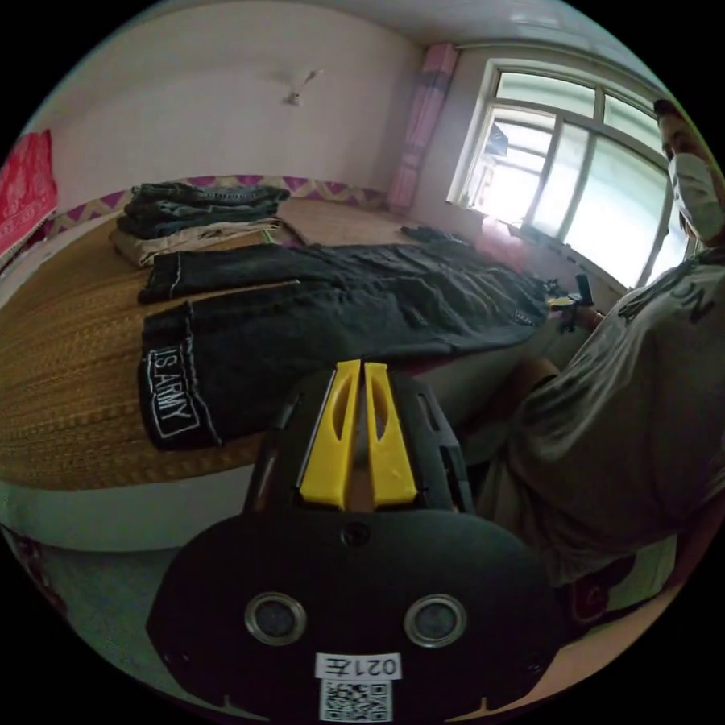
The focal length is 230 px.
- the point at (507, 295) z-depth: 56.7 centimetres
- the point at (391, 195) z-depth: 198.7 centimetres
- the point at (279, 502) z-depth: 5.8 centimetres
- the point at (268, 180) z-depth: 156.0 centimetres
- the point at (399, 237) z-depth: 95.6 centimetres
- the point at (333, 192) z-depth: 192.0 centimetres
